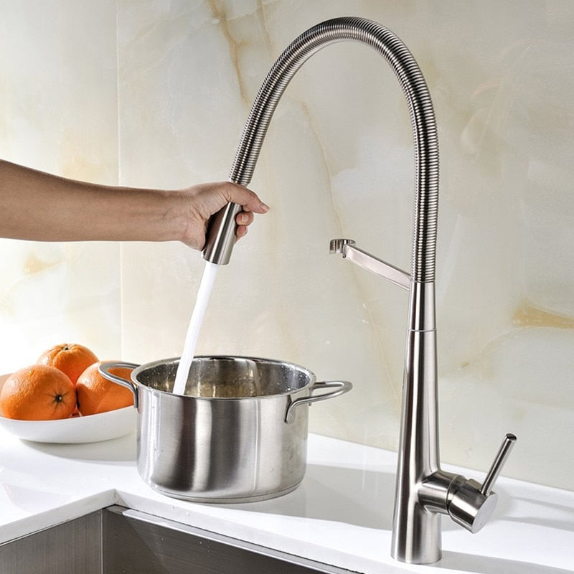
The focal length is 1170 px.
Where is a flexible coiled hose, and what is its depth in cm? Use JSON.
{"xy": [415, 107], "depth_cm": 112.1}
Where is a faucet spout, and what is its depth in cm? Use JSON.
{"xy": [418, 361], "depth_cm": 112.8}
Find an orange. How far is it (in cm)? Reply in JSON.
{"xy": [69, 359], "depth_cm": 153.8}
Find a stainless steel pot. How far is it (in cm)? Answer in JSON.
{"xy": [222, 427], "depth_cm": 124.3}
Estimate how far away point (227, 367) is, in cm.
145.9
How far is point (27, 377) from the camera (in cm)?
146.0
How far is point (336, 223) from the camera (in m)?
1.477
